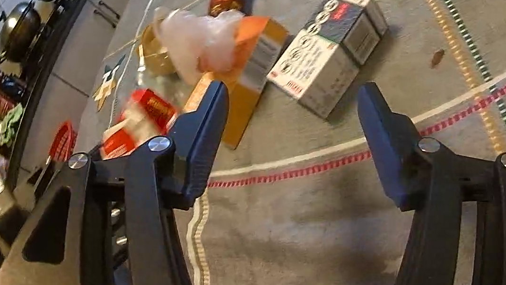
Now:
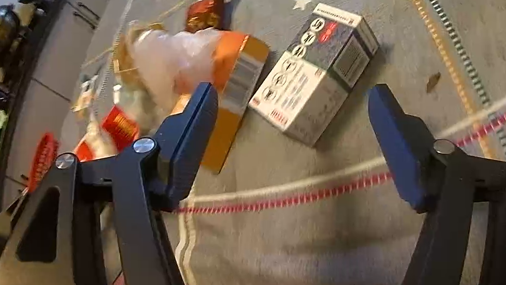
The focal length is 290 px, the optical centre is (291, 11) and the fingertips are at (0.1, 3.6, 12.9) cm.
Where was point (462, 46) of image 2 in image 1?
[464, 26]
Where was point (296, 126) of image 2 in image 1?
[310, 96]
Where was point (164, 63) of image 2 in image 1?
[189, 42]
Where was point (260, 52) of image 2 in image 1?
[278, 35]
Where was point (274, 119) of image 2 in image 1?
[289, 88]
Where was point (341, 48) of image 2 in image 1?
[352, 24]
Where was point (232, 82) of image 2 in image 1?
[252, 61]
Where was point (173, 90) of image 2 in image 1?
[196, 68]
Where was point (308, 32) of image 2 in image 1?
[322, 12]
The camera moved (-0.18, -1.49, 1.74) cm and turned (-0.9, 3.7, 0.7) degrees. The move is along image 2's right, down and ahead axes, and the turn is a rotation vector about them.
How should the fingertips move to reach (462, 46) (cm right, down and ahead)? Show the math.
Match in image 1: (464, 26)
Lens distortion: too large to triangulate
Estimated depth ≈ 14.7 cm
Right of the camera ≈ 9.9 cm
Down from the camera ≈ 2.0 cm
Offset = (right, down, depth) - fingertips = (9.9, 2.0, 14.7) - (0.1, 3.6, 12.9) = (9.8, -1.6, 1.8) cm
Between the fingers? no
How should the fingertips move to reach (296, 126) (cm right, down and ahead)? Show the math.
Match in image 1: (310, 96)
Lens distortion: too large to triangulate
Estimated depth ≈ 14.3 cm
Right of the camera ≈ 0.2 cm
Down from the camera ≈ 6.0 cm
Offset = (right, down, depth) - fingertips = (0.2, 6.0, 14.3) - (0.1, 3.6, 12.9) = (0.1, 2.4, 1.4) cm
Between the fingers? no
